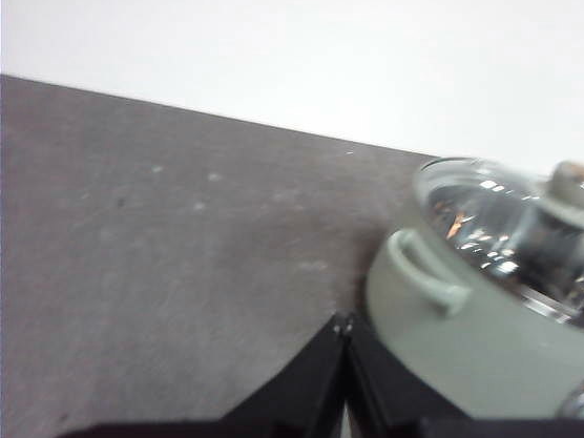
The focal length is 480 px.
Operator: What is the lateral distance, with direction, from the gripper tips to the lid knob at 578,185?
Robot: 17.4 centimetres right
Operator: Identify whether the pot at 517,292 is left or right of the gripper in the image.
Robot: Right
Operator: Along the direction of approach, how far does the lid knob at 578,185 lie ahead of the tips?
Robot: 23.1 centimetres
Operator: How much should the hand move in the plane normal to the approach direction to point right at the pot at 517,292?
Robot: 11.2 centimetres right; 7.2 centimetres down
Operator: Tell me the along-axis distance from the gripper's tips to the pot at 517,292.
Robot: 16.0 centimetres
